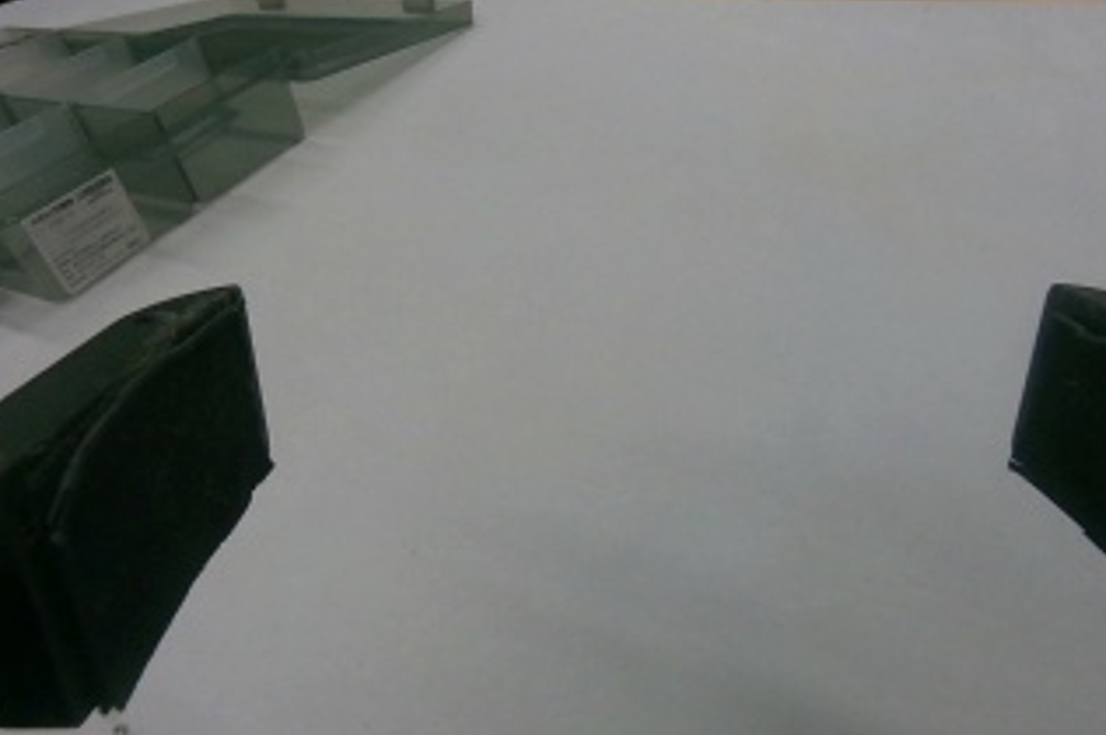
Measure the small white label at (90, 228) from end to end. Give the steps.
Physical span ≈ 3.1 cm
Endpoints: (47, 258), (129, 203)
Span in pixels = √((129 − 47)² + (258 − 203)²) = 99 px
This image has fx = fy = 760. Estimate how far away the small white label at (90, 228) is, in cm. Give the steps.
Depth = focal length × physical span / span in pixels = 760 × 3.1 / 99 = 23.8 cm
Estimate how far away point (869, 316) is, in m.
0.20
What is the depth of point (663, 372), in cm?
19.1
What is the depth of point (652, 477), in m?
0.17
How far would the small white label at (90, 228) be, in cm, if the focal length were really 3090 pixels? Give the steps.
Depth = focal length × physical span / span in pixels = 3090 × 3.1 / 99 = 96.8 cm
